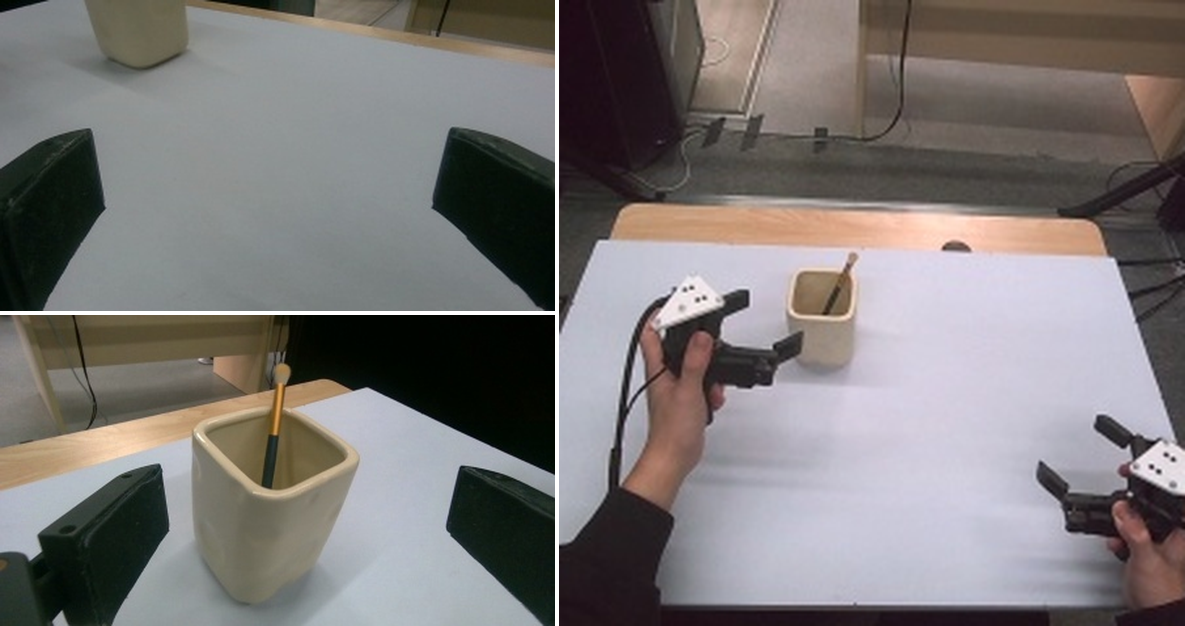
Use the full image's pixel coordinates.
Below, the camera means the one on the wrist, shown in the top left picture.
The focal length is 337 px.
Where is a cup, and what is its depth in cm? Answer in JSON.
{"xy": [133, 9], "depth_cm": 31.1}
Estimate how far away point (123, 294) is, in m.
0.157
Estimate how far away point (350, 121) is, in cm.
26.1
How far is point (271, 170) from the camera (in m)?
0.220
